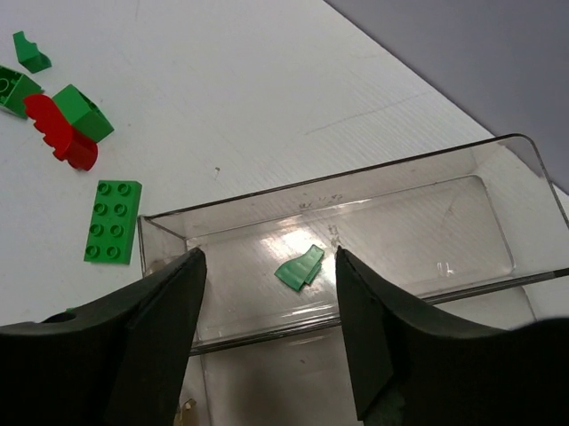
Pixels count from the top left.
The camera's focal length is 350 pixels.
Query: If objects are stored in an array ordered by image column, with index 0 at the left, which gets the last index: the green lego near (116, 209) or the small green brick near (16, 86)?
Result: The green lego.
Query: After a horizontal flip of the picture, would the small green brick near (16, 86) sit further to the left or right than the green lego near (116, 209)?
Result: Right.
